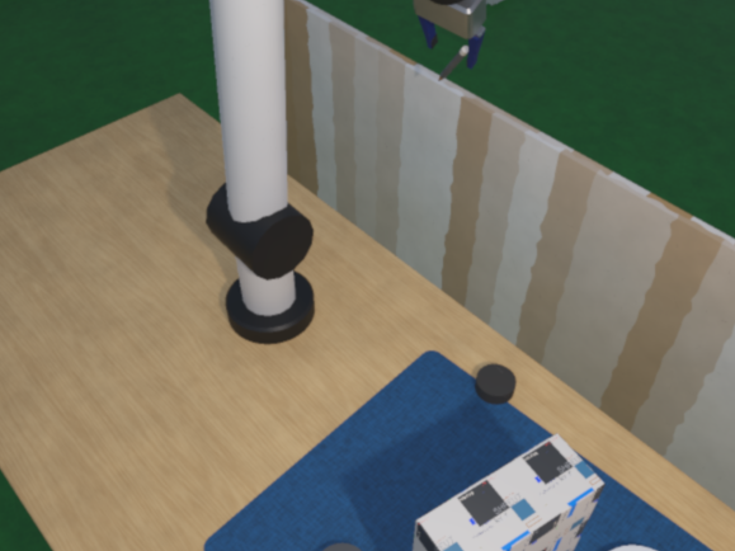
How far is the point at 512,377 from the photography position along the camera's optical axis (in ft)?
3.199

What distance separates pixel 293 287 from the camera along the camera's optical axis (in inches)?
40.75

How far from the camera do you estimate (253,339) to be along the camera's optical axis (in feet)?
3.380

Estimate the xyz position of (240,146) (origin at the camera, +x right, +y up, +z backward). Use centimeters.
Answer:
(-14.2, 14.3, -83.5)

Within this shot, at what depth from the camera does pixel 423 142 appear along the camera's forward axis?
1.351 metres

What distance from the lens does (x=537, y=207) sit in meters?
1.209

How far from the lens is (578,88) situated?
9.174 ft

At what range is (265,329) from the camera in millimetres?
1014

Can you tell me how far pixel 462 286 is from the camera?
1481mm

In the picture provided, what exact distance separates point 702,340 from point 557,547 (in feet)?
1.658

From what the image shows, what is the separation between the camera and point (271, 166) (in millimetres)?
860

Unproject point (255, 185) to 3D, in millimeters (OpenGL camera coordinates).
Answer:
(-130, 104, -870)

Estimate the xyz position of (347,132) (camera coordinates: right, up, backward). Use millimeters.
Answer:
(-42, 289, -1522)
